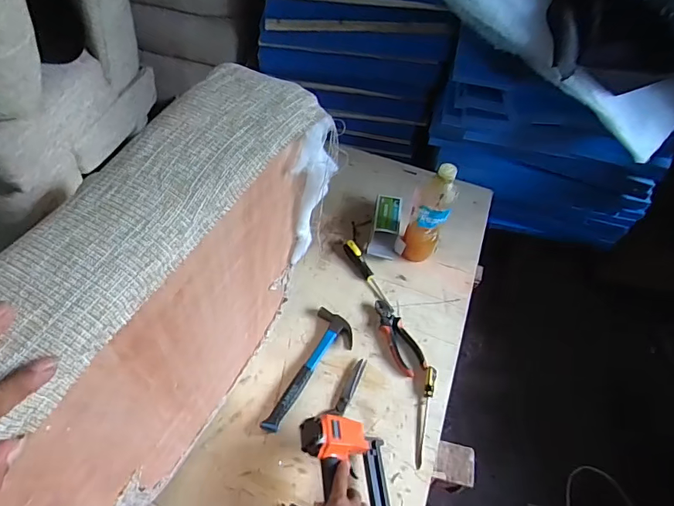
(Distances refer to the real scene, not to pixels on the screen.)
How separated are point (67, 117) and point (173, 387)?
0.718 metres

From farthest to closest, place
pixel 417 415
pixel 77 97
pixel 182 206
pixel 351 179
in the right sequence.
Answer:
1. pixel 351 179
2. pixel 77 97
3. pixel 417 415
4. pixel 182 206

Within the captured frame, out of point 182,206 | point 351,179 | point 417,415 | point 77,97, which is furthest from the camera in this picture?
point 351,179

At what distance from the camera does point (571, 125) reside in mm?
933

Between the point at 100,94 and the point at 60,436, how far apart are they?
915 mm

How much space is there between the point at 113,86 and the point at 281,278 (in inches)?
27.90

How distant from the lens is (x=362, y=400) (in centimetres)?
85.4

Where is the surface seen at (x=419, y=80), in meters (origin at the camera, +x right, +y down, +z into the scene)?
(0.223, -0.471, 1.217)

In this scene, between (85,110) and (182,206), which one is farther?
(85,110)

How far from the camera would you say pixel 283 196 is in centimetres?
59.0

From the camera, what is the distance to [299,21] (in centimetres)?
110.3

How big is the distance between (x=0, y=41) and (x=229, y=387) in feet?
2.341

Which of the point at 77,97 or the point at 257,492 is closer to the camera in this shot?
the point at 257,492

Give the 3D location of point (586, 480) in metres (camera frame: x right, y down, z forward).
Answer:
(0.681, 0.624, 1.235)

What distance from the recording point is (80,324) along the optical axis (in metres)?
0.333

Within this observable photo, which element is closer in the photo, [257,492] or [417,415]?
[257,492]

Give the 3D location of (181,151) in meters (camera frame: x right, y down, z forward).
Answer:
(-0.152, -0.099, 0.425)

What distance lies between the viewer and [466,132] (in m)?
1.066

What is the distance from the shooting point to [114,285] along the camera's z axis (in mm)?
353

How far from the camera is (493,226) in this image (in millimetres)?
1356

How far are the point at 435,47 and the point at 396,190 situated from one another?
0.375 meters

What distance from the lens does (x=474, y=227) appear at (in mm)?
1138

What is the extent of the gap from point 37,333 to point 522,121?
981mm
